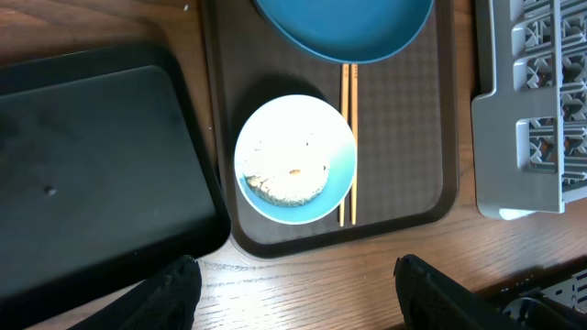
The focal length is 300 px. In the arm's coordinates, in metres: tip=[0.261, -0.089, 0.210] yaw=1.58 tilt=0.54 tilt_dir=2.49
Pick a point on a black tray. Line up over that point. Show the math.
Black tray: at (103, 143)
Spot straight below the gripper: (221, 192)
Gap right in the picture ~ -0.103 m
Gap up in the picture ~ 0.045 m
Picture right, in the arm's axes = (cos(yaw), sin(yaw)) = (cos(1.58), sin(1.58)) = (-0.009, 1.000)
Picture up, in the arm's axes = (-sin(yaw), cos(yaw)) = (-1.000, -0.009)
Move = gap right * picture right + gap up * picture up = -0.103 * (-0.009, 1.000) + 0.045 * (-1.000, -0.009) = (-0.044, -0.103) m
Target = tip + move = (0.261, -0.089) + (-0.044, -0.103) = (0.217, -0.192) m
Distance to move = sqrt((-0.044)**2 + (-0.103)**2) = 0.112 m
Lined up before moving (within 0.02 m)? 0.112 >= 0.02, so no
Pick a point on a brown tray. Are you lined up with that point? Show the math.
Brown tray: at (261, 69)
Spot straight below the gripper: (221, 192)
Gap right in the picture ~ 0.043 m
Gap up in the picture ~ 0.125 m
Picture right, in the arm's axes = (cos(yaw), sin(yaw)) = (cos(1.58), sin(1.58)) = (-0.009, 1.000)
Picture up, in the arm's axes = (-sin(yaw), cos(yaw)) = (-1.000, -0.009)
Move = gap right * picture right + gap up * picture up = 0.043 * (-0.009, 1.000) + 0.125 * (-1.000, -0.009) = (-0.125, 0.042) m
Target = tip + move = (0.261, -0.089) + (-0.125, 0.042) = (0.136, -0.047) m
Distance to move = sqrt((-0.125)**2 + 0.042**2) = 0.132 m
Lined up (within 0.02 m)? 0.132 >= 0.02, so no
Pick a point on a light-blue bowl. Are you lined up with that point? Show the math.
Light-blue bowl: at (294, 115)
Spot straight below the gripper: (221, 192)
Gap right in the picture ~ 0.070 m
Gap up in the picture ~ 0.075 m
Picture right, in the arm's axes = (cos(yaw), sin(yaw)) = (cos(1.58), sin(1.58)) = (-0.009, 1.000)
Picture up, in the arm's axes = (-sin(yaw), cos(yaw)) = (-1.000, -0.009)
Move = gap right * picture right + gap up * picture up = 0.070 * (-0.009, 1.000) + 0.075 * (-1.000, -0.009) = (-0.076, 0.069) m
Target = tip + move = (0.261, -0.089) + (-0.076, 0.069) = (0.185, -0.020) m
Distance to move = sqrt((-0.076)**2 + 0.069**2) = 0.103 m
Lined up (within 0.02 m)? 0.103 >= 0.02, so no
